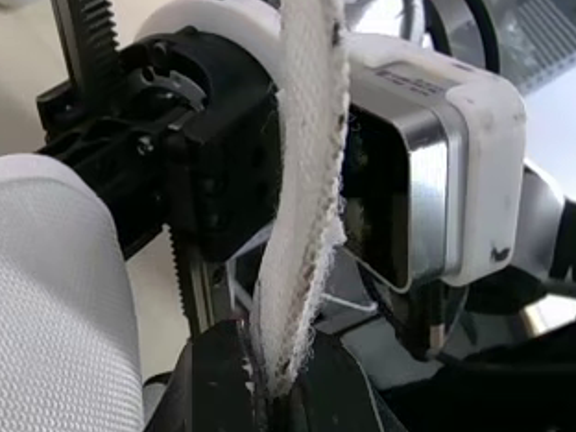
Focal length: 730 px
the spot at column 396, row 6 distance to camera (inches)	9.3
range delta the spot at column 185, row 240 minus the spot at column 438, row 211 (inches)	1.0
the spot at column 462, row 242 depth estimate (inches)	6.1
less depth (the spot at column 117, row 69 vs the spot at column 403, row 17)	spot at column 117, row 69
distance from camera to the spot at column 471, row 261 (inches)	6.3
